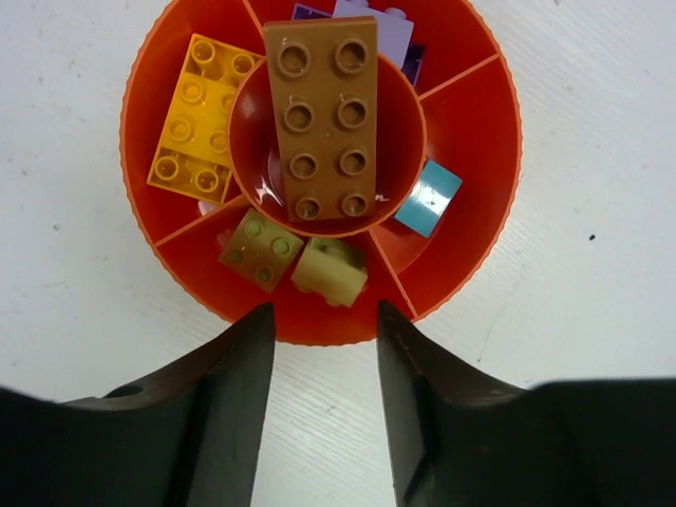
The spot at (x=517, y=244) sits 25.8 centimetres from the camera.
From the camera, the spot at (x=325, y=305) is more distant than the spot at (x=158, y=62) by 3.1 centimetres.
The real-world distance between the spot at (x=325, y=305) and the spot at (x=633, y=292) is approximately 21.2 centimetres.
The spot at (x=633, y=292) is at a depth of 26.7 centimetres.
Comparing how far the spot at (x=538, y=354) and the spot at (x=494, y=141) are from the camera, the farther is the spot at (x=538, y=354).
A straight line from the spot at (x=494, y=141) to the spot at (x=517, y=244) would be 10.8 centimetres long.
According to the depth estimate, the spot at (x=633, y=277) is 26.6 centimetres from the camera.
